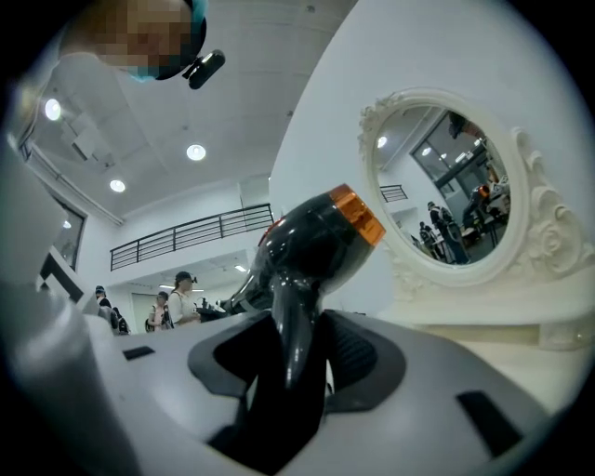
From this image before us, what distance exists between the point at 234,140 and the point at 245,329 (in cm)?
435.6

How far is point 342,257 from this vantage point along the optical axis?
101mm

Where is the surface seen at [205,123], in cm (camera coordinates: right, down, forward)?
(-223.0, -277.4, 240.0)

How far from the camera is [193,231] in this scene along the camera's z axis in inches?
128.60

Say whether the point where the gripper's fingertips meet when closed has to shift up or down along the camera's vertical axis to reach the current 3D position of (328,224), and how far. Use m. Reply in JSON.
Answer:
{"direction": "up", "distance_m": 0.063}

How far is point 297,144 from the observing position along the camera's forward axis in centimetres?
119.4

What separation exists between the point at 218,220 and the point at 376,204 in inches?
151.71

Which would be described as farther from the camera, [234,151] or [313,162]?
[234,151]

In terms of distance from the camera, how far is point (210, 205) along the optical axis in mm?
3598

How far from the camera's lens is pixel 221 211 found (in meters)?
3.600

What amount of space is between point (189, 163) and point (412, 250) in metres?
4.760

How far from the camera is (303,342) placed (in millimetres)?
86

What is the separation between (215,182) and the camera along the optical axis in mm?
3771

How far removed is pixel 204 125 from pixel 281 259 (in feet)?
13.969

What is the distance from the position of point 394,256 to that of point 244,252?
337.7cm

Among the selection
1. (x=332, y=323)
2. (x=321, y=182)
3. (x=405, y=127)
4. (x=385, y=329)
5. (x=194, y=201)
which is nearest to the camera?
(x=385, y=329)

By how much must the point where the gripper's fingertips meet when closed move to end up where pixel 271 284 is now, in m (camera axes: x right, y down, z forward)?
(-0.015, -0.016, 0.003)

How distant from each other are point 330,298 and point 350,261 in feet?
4.030

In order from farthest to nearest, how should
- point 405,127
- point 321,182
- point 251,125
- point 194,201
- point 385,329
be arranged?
1. point 194,201
2. point 251,125
3. point 321,182
4. point 405,127
5. point 385,329

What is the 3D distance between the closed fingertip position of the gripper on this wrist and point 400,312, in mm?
580

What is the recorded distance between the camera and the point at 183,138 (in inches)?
95.24

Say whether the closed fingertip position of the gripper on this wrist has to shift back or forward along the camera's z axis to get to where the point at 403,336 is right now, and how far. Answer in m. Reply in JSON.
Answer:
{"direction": "back", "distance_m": 0.051}

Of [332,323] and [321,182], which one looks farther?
[321,182]

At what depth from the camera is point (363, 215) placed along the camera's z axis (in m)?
0.097

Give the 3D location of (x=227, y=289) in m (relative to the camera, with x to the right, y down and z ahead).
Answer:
(-2.388, 1.676, 4.207)

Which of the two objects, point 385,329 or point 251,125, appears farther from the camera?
point 251,125

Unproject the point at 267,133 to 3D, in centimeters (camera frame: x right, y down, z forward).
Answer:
(-87.4, -289.1, 324.8)
